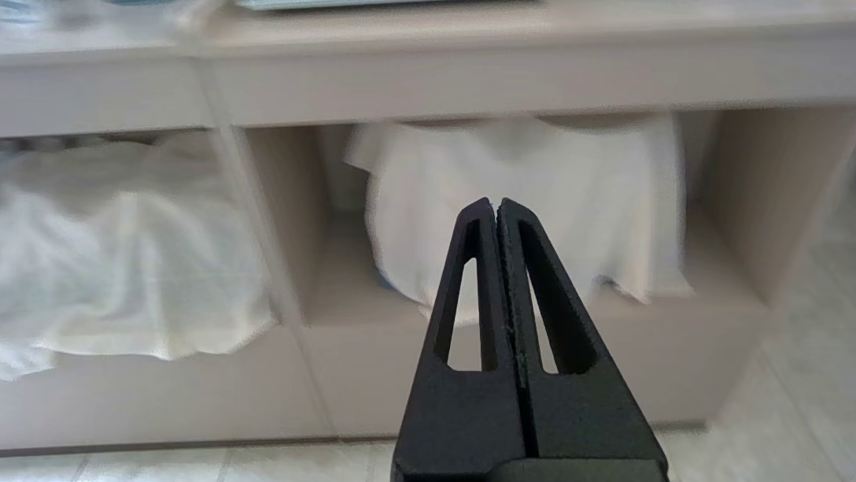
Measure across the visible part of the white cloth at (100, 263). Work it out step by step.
Real span ≈ 39.4 cm
Edges: (86, 147), (112, 354)
Span in the image = √((112 - 86)² + (354 - 147)²) = 209 px
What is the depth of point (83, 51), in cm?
57.5
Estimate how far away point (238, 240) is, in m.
0.879
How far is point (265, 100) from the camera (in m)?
0.621
